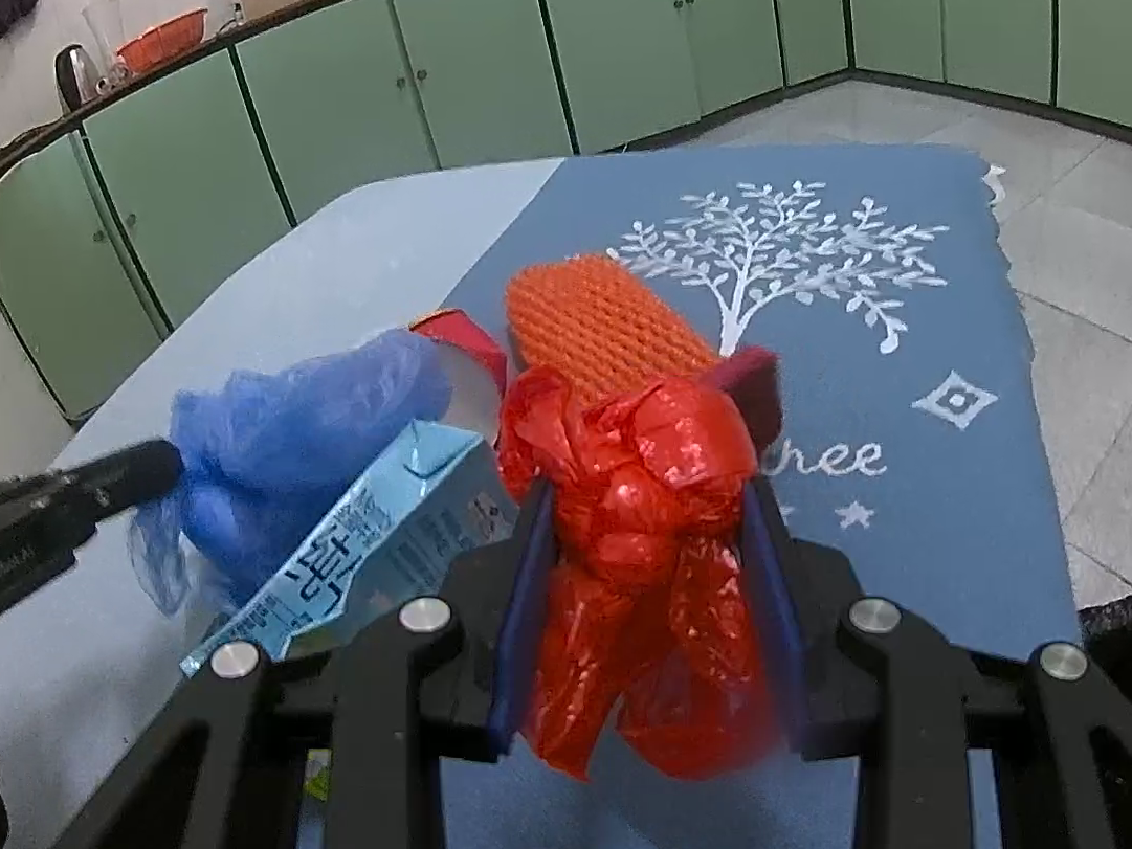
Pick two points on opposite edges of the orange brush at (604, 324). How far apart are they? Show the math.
True span ≈ 7.1 cm
Endpoints: (514, 348), (669, 307)
Span in the image = √((669 - 514)² + (348 - 307)²) = 160 px
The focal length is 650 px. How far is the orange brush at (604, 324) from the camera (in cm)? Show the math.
Depth = focal length · true span / span in the image = 650 · 7.1 / 160 = 28.8 cm
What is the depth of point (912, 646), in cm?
6.9
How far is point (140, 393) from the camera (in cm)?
35.0
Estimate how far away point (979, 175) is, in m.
0.396
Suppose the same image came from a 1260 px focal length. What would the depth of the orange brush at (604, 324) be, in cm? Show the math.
Depth = focal length · true span / span in the image = 1260 · 7.1 / 160 = 55.9 cm
